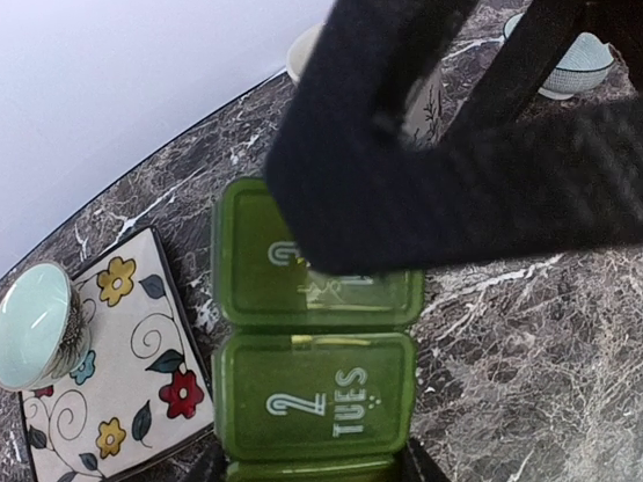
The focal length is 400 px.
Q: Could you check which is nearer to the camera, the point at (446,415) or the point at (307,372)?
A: In this photo, of the point at (446,415) and the point at (307,372), the one closer to the camera is the point at (307,372).
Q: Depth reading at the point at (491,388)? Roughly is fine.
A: The photo places the point at (491,388) at a depth of 223 mm.
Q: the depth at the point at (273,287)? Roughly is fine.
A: By my estimate, the point at (273,287) is 73 mm from the camera.
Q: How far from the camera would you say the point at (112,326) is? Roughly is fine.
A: In camera coordinates, the point at (112,326) has a depth of 316 mm.
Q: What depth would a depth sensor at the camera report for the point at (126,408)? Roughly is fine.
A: The photo places the point at (126,408) at a depth of 270 mm.
